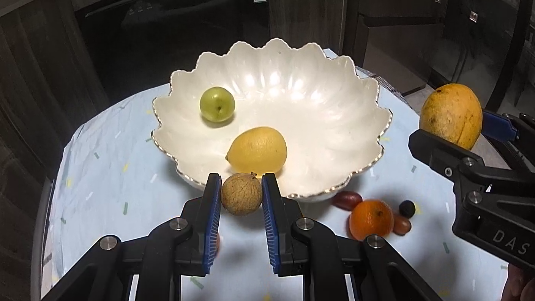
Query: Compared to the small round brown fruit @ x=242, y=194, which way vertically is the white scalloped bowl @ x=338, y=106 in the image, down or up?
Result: up
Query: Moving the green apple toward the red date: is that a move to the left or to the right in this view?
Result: right
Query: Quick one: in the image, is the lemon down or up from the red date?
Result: up
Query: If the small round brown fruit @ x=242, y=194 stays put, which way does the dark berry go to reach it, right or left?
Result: left
